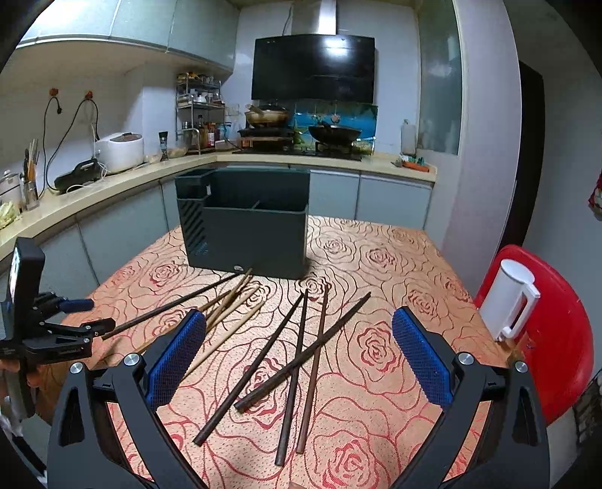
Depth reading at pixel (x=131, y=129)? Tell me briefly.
It's about 98.4 cm away.
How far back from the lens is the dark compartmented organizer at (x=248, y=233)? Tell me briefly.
The depth is 33.8 cm.
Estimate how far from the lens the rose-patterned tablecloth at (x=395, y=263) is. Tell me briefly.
The camera is 42.1 cm from the rose-patterned tablecloth at (x=395, y=263).
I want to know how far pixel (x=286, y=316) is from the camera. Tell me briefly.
About 29.2 cm.
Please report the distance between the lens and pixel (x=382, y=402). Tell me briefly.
18.2 cm or so.
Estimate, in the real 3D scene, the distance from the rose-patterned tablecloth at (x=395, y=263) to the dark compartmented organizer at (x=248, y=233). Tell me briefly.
I get 27.9 cm.
